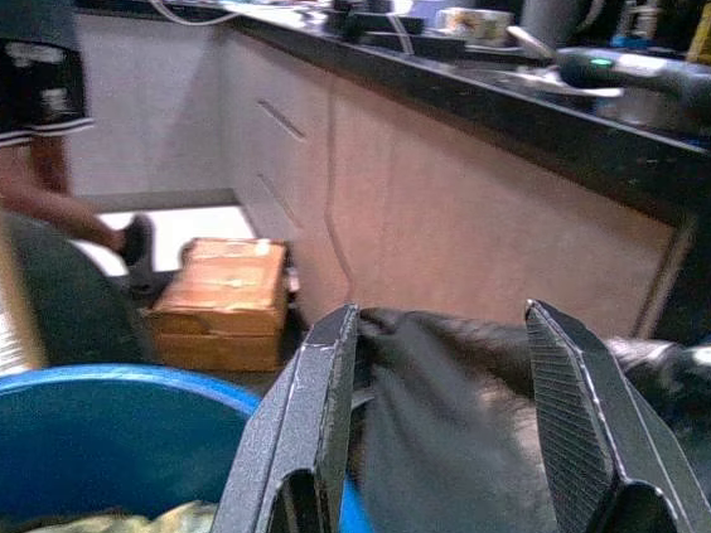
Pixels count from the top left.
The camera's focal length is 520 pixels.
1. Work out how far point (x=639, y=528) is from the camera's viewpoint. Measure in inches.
2.6
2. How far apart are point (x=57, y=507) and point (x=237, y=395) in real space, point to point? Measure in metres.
0.149
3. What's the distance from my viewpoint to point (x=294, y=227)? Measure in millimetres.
1263
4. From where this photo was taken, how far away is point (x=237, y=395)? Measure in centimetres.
33.3
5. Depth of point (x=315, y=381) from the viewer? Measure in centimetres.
8.1
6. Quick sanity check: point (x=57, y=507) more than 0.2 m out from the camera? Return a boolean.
true
